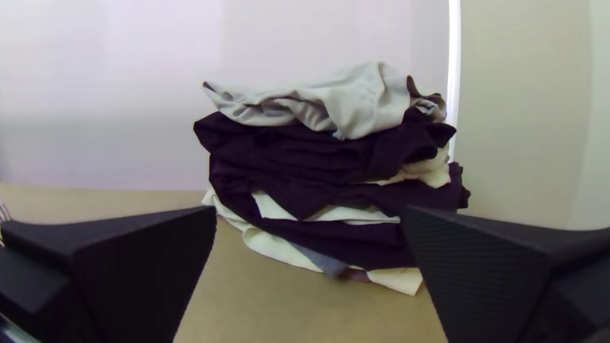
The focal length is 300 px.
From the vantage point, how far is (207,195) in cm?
43.1

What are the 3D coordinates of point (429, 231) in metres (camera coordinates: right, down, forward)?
(0.040, 0.020, 0.088)

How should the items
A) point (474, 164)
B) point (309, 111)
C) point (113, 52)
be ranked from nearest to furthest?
point (309, 111), point (113, 52), point (474, 164)

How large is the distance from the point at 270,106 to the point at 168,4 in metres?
0.417

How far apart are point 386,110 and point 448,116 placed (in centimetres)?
53.9

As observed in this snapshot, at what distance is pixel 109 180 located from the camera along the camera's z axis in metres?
0.595

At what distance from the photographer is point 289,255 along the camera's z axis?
0.340m

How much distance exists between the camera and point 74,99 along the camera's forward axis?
53.1cm

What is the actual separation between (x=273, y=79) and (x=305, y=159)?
14.05 inches

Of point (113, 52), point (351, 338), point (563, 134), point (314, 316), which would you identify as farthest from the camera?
point (113, 52)

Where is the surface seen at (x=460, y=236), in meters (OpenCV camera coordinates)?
(0.041, 0.018, 0.070)

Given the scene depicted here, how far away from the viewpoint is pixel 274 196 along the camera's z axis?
33.4 centimetres

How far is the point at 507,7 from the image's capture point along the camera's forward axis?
17.05 inches

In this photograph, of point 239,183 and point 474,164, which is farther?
point 474,164

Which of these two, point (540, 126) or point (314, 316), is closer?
point (314, 316)

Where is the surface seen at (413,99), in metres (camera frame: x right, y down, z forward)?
(0.115, -0.075, 0.293)

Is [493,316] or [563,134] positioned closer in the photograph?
[493,316]

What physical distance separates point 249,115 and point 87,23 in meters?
0.531

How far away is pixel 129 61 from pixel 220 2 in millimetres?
243

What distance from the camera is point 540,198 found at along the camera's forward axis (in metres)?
0.415

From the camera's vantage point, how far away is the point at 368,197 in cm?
27.9

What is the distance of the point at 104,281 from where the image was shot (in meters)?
0.048

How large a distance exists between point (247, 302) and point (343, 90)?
0.772ft
